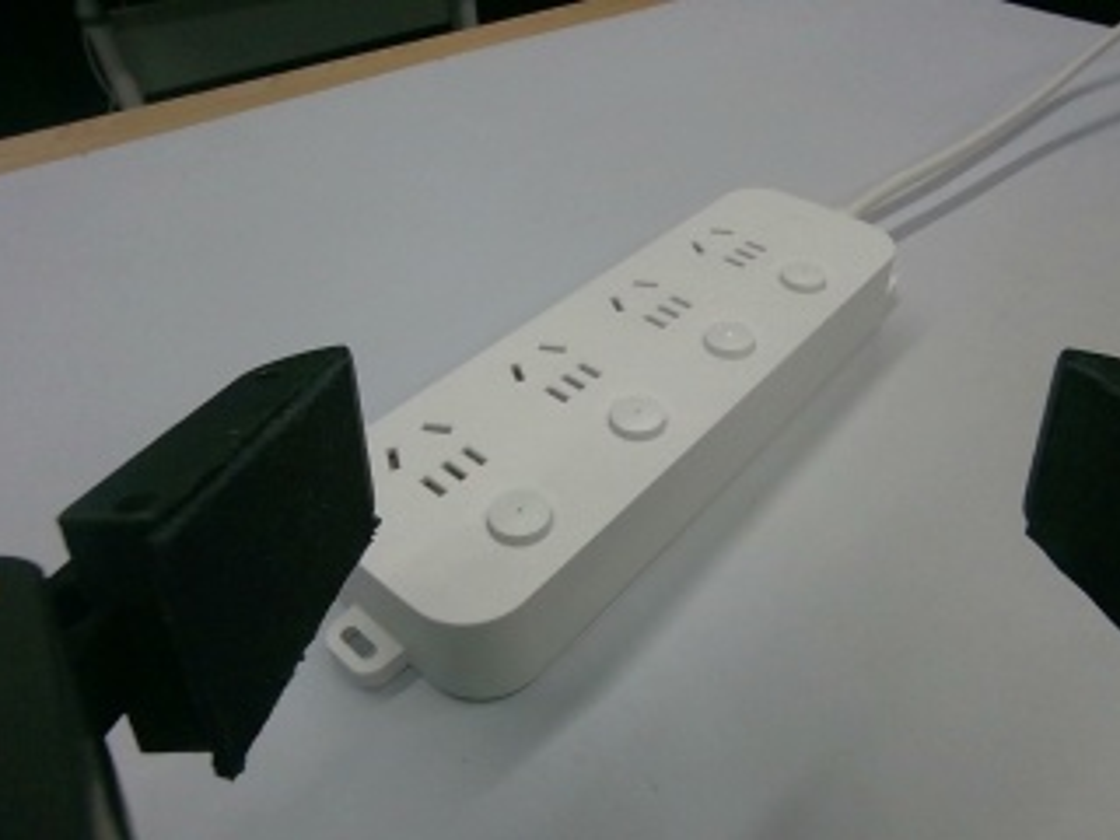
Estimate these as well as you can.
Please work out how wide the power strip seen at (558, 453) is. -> 7.2 cm.
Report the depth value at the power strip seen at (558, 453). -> 18.7 cm.
